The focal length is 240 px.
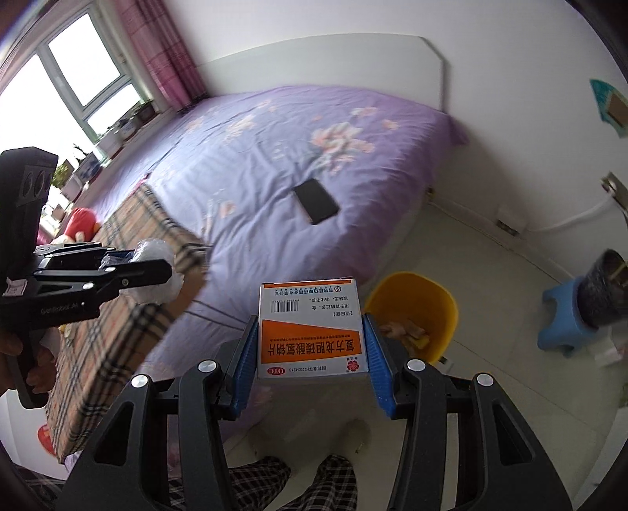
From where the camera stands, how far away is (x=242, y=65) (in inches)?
42.43

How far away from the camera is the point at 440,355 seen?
42.5 centimetres

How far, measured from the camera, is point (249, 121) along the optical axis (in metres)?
1.00

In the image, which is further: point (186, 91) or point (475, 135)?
point (186, 91)

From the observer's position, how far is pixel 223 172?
81.6 centimetres

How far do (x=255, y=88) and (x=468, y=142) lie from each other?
4.100 ft

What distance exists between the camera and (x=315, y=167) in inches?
26.09

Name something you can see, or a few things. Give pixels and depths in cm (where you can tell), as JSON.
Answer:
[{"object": "blue stool", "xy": [568, 315]}, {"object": "purple floral sheet", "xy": [314, 157], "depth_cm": 69.6}, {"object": "black phone", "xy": [316, 201], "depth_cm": 58.6}, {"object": "bin", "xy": [412, 310], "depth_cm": 66.2}]

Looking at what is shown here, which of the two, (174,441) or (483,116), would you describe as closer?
(174,441)

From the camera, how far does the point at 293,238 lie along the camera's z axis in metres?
0.54

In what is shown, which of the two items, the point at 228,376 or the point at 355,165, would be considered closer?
the point at 228,376

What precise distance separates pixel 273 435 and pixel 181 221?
2.766ft

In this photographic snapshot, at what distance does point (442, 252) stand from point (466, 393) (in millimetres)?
1021

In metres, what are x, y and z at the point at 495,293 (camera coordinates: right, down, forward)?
(0.761, 0.142, 0.789)

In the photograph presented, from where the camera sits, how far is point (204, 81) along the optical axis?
1.42 m

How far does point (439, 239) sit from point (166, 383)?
1.11 metres

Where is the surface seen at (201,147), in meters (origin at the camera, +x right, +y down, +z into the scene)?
(-0.568, -0.565, 1.044)

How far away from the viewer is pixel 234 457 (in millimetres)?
655
